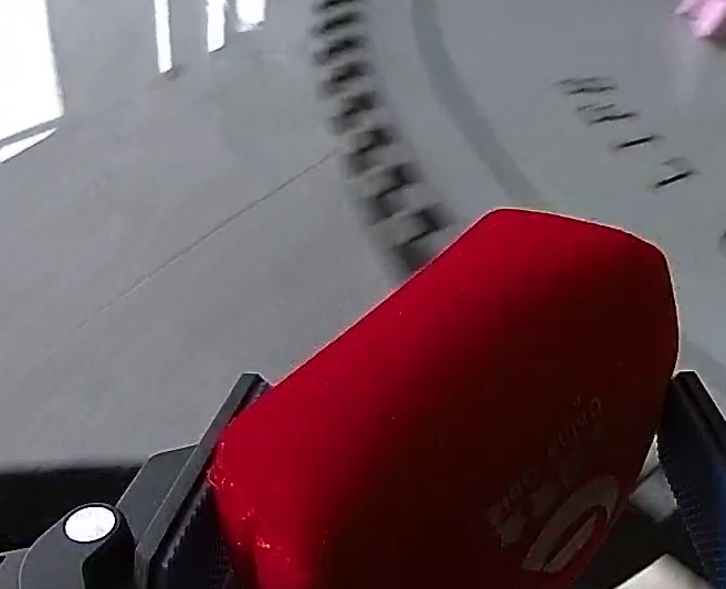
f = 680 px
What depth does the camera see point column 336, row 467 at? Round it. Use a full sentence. The depth of point column 336, row 467 is 8 centimeters.
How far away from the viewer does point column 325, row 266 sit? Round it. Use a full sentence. Point column 325, row 266 lies at roughly 77 centimeters from the camera.
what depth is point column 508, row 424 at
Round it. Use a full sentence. The range from the camera to point column 508, row 424 is 8 centimeters.
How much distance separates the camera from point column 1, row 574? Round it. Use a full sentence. From the viewpoint of this photo, point column 1, row 574 is 7 centimeters away.
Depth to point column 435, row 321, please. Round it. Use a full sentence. The camera's distance to point column 435, row 321 comes out to 9 centimeters.
